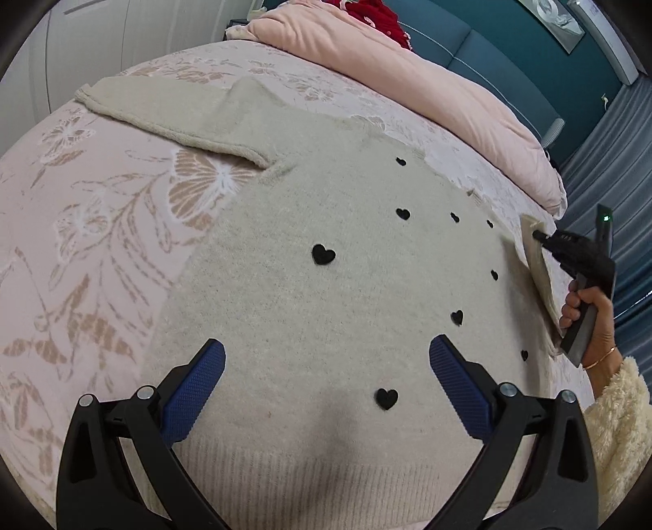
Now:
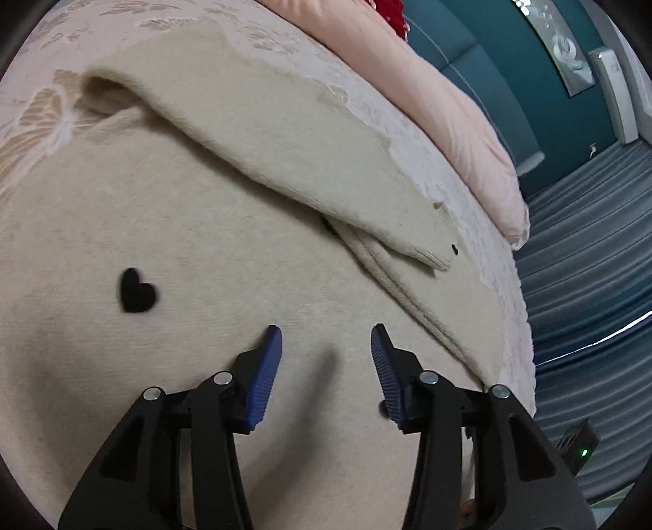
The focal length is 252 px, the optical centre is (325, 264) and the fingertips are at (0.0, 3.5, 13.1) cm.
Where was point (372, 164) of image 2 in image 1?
[415, 175]
